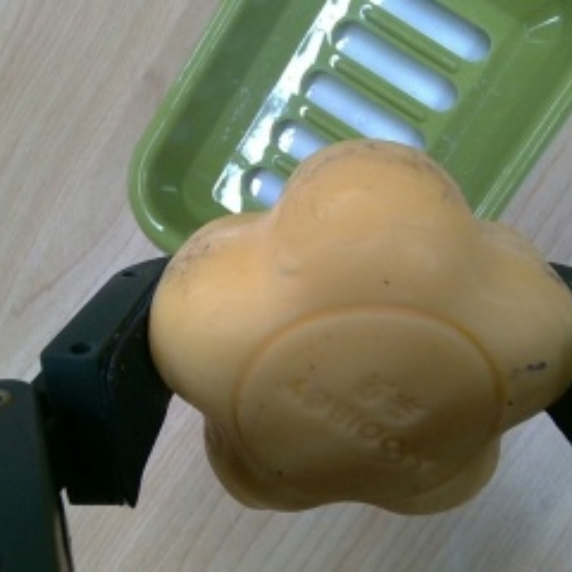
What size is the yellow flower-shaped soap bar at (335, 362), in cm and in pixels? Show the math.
Physical span ≈ 5.4 cm
Opposite edges: (207, 446), (525, 239)
Apparent span = √((525 - 207)² + (446 - 239)²) = 379 px
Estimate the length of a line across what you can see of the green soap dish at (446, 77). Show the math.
Physical span ≈ 10.7 cm
Opposite edges: (151, 126), (558, 126)
Apparent span = 558 - 151 = 407 px
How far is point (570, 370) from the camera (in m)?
0.070
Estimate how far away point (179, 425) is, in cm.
18.4
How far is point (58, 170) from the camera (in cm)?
18.0
